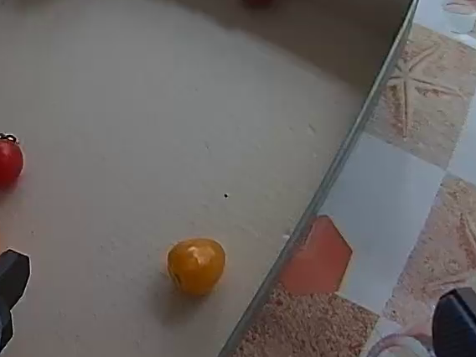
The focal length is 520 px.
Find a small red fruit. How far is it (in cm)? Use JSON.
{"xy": [1, 152], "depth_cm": 20.6}
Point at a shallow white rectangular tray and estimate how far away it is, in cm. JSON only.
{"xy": [168, 111], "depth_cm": 21.9}
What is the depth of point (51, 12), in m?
0.255
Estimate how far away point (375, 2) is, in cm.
20.4
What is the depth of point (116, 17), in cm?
24.6
